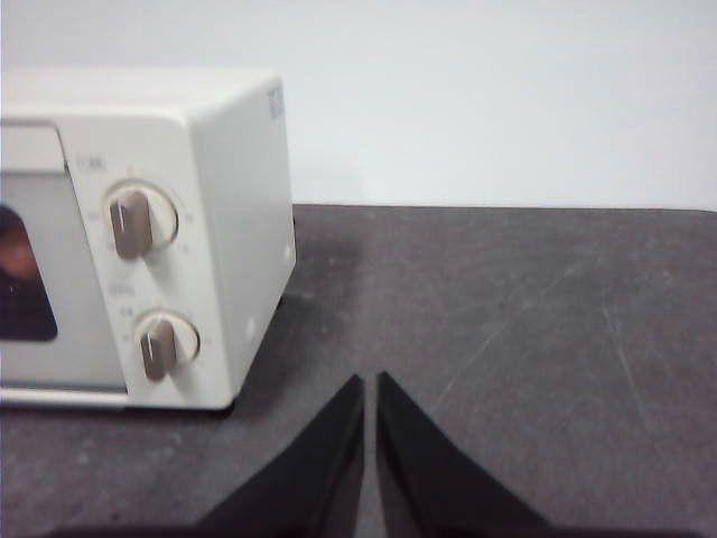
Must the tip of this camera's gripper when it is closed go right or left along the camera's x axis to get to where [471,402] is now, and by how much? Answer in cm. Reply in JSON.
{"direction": "right", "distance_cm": 7.1}

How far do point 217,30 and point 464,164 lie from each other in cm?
35.8

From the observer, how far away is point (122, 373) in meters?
0.303

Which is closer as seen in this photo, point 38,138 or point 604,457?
point 38,138

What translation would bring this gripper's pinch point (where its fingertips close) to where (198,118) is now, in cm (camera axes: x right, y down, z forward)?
(-8.2, -10.1, 11.9)

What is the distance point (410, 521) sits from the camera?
0.079 metres

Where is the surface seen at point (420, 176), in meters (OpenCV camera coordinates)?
(0.074, -0.126, 0.701)

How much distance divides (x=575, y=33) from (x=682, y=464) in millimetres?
507

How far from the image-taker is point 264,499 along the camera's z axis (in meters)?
0.072

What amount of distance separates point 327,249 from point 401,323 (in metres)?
0.173

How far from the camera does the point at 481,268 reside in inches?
21.45

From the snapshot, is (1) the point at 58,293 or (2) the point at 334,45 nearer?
(1) the point at 58,293

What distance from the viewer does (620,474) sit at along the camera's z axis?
0.300 meters

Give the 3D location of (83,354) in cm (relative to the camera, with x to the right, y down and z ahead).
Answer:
(-16.7, 5.1, 29.9)

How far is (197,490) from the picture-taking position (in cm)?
28.7

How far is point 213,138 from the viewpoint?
0.856ft

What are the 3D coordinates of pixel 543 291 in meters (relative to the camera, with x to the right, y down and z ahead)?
(0.174, 0.024, 0.499)

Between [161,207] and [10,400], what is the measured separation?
0.180 meters

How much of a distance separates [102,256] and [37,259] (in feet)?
0.129

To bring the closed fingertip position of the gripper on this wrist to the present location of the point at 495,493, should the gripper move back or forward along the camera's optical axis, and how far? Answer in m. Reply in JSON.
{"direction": "back", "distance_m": 0.051}

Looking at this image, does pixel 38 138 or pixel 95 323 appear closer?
pixel 38 138

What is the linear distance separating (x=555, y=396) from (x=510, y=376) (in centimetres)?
3.4

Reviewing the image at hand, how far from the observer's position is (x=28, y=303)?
286mm

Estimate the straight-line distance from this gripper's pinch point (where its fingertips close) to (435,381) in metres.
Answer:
0.261

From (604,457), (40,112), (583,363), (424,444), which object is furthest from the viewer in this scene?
(583,363)

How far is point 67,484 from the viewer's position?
28.9cm

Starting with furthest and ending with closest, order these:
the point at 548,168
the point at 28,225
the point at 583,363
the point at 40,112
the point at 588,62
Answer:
the point at 548,168 > the point at 588,62 > the point at 583,363 > the point at 28,225 > the point at 40,112
